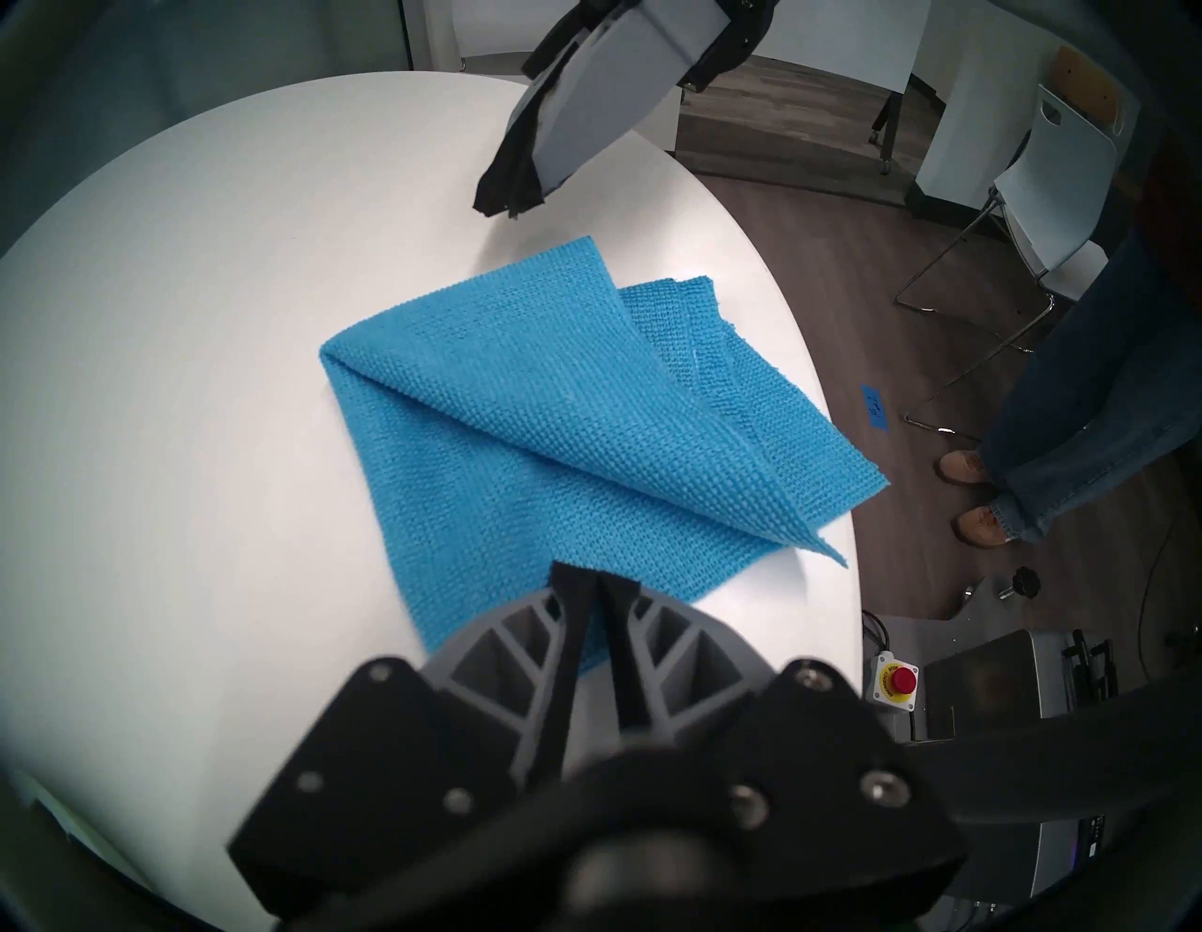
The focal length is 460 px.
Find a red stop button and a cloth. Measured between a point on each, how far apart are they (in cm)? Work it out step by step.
Red stop button: pixel (903, 681), depth ≈ 63.2 cm
Cloth: pixel (536, 415), depth ≈ 12.9 cm
Difference across the image ≈ 59.8 cm
Depth difference = 63.2 − 12.9 = 50.3 cm
Total distance = √(difference across the image² + depth difference²) = √(59.8² + 50.3²) = 78.1 cm
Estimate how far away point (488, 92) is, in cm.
34.0
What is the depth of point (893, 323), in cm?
132.4
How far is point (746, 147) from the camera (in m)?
1.943
